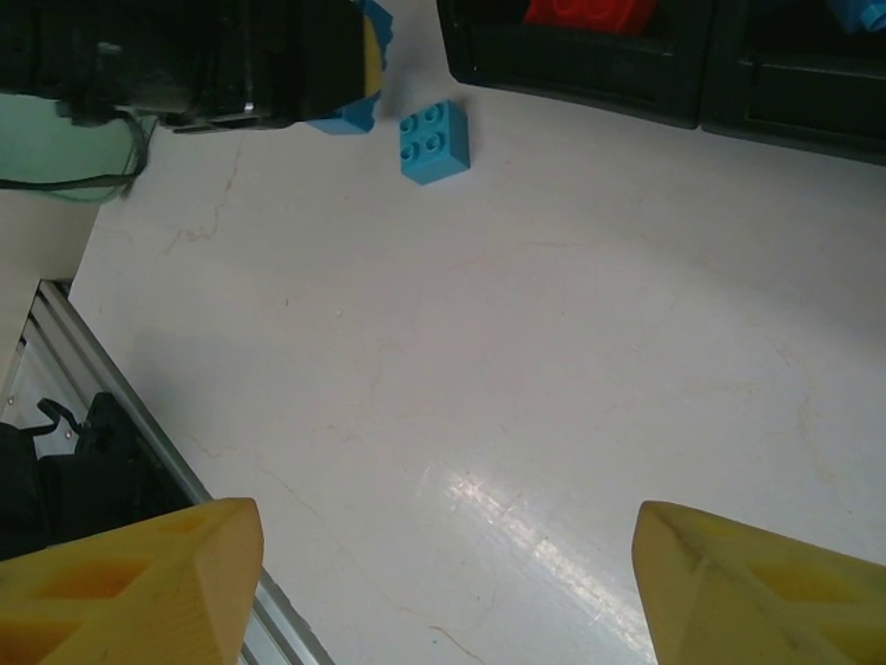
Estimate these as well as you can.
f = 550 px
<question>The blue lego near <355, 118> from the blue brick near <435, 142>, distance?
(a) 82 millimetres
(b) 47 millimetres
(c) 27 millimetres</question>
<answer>(b)</answer>
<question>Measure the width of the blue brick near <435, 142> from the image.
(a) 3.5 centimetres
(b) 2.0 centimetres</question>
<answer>(a)</answer>
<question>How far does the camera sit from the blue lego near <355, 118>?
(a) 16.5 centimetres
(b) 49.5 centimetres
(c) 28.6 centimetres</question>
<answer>(c)</answer>
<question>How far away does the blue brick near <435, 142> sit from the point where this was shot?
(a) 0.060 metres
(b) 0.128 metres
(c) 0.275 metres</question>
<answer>(c)</answer>
